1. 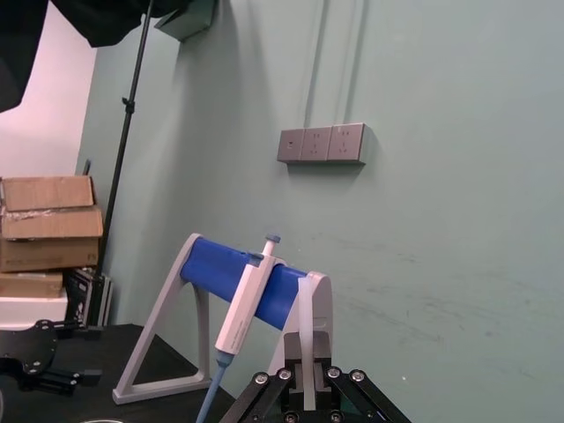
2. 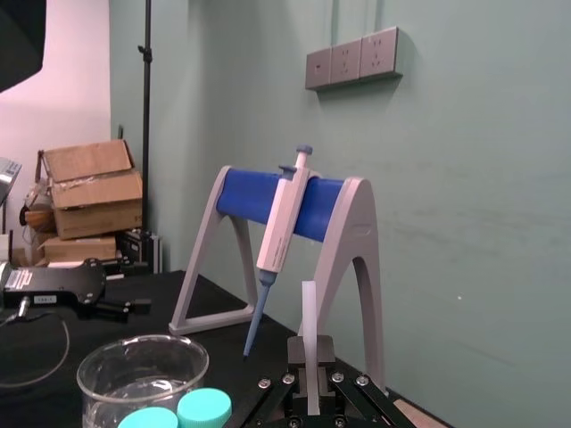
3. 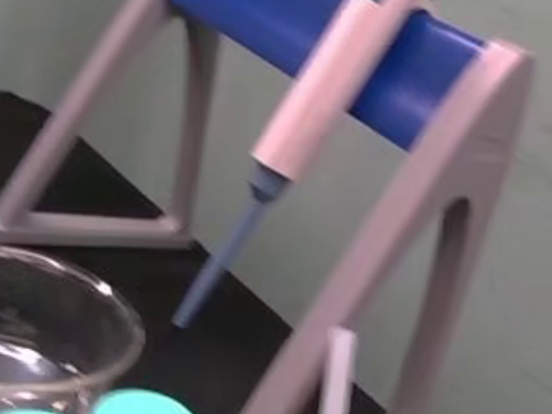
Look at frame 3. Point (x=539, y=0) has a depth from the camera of 73.0 cm.
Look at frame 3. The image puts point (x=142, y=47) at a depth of 54.3 cm.
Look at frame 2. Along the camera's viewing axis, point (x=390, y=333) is 77.1 cm out.
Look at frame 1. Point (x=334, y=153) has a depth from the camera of 81.8 cm.
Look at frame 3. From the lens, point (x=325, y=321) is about 36.1 cm away.
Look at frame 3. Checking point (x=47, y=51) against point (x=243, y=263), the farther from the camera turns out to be point (x=47, y=51).
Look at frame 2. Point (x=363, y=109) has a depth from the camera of 80.3 cm.
